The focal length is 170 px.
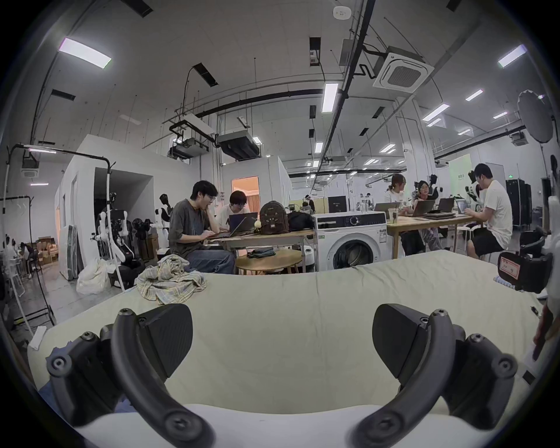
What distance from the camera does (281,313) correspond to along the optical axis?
1.641ft

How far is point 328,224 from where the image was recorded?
1.228 m

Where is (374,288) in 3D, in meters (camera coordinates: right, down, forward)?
(0.380, 0.259, 0.574)

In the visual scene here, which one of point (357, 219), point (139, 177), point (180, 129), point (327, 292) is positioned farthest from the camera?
point (180, 129)

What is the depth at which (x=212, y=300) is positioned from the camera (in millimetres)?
600

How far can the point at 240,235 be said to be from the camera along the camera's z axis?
55.23 inches

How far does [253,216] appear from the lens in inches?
63.13

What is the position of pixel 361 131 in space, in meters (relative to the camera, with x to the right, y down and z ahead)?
(4.123, -4.719, 6.952)

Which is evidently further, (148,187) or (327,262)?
(148,187)

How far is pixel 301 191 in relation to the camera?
26.107 feet

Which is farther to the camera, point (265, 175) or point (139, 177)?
point (265, 175)

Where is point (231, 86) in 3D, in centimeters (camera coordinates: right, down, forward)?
(-144.3, -406.4, 363.2)

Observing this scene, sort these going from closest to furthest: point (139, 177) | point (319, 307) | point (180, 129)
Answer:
1. point (319, 307)
2. point (139, 177)
3. point (180, 129)

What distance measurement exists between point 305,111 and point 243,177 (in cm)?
373.9

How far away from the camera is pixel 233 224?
1606 millimetres

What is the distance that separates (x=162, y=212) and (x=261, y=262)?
2.717 metres

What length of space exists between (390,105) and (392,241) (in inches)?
283.72

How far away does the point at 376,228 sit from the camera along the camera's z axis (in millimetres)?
1174

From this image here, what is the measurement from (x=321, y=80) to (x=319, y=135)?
13.583ft

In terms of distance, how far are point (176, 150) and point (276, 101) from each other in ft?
12.944

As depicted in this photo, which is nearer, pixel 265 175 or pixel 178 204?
pixel 178 204

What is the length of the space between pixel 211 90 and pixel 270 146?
3907mm

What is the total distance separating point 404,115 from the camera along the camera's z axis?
435.1cm
